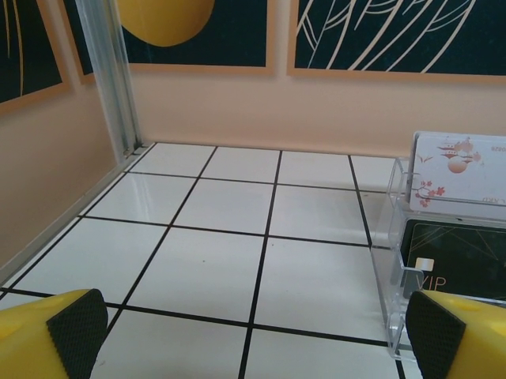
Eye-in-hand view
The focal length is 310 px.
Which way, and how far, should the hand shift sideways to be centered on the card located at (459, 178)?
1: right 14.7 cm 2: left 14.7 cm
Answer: 1: right 14.7 cm
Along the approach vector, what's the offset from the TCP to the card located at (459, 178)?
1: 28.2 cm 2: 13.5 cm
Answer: 2: 13.5 cm
